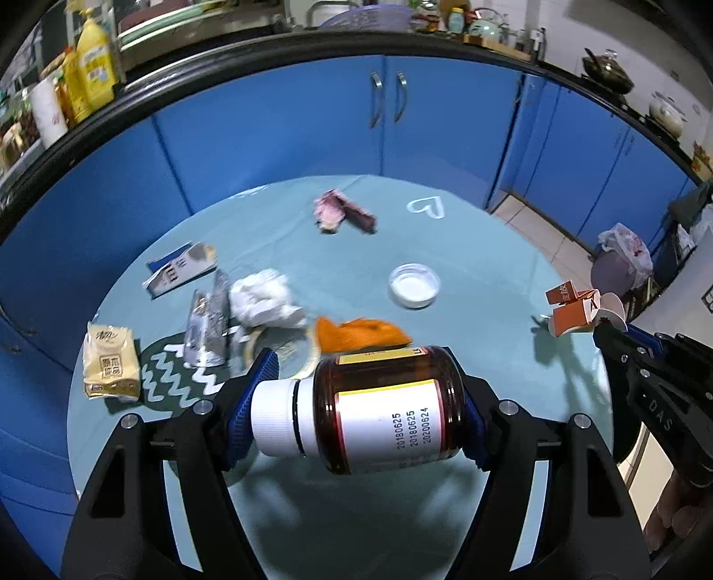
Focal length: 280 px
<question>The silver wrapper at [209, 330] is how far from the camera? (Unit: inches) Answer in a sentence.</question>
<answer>Along the camera's viewing axis, the silver wrapper at [209, 330] is 7.2 inches out.</answer>
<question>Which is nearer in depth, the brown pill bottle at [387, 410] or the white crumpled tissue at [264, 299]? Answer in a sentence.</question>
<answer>Between the brown pill bottle at [387, 410] and the white crumpled tissue at [264, 299], the one that comes first in depth is the brown pill bottle.</answer>
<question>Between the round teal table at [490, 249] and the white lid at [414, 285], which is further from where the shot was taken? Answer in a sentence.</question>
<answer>When the white lid at [414, 285] and the round teal table at [490, 249] are compared by camera distance, the farther is the round teal table.</answer>
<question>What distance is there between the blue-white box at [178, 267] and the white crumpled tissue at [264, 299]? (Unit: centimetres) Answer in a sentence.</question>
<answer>Taking depth into account, the blue-white box at [178, 267] and the white crumpled tissue at [264, 299] are 12.8 centimetres apart.</answer>
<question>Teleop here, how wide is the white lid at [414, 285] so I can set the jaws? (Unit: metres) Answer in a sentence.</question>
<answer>The real-world width of the white lid at [414, 285] is close to 0.044 metres.</answer>
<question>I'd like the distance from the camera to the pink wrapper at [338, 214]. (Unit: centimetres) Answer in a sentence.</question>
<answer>The distance between the lens and the pink wrapper at [338, 214] is 28.4 centimetres.</answer>
